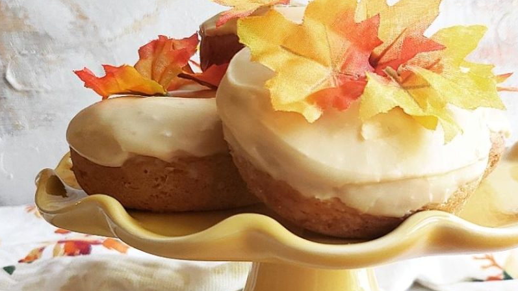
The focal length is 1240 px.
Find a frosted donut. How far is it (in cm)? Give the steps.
Location: (351, 158)
Opposite edges: (225, 136), (482, 178)
Apparent size = √((482 − 225)² + (178 − 136)²) = 260 px
Real size ≈ 8.0 cm
Distance from the camera = focal length × real size ÷ apparent size = 1240 × 8.0 ÷ 260 = 38.2 cm
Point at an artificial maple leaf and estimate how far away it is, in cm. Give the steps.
Location: (313, 51)
Opposite edges: (265, 84), (377, 16)
Apparent size = √((377 − 265)² + (84 − 16)²) = 131 px
Real size ≈ 4.0 cm
Distance from the camera = focal length × real size ÷ apparent size = 1240 × 4.0 ÷ 131 = 37.9 cm
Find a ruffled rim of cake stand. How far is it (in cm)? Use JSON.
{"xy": [266, 236], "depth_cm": 36.3}
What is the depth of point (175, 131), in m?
0.411
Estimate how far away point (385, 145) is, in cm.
37.5
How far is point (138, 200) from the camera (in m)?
0.422
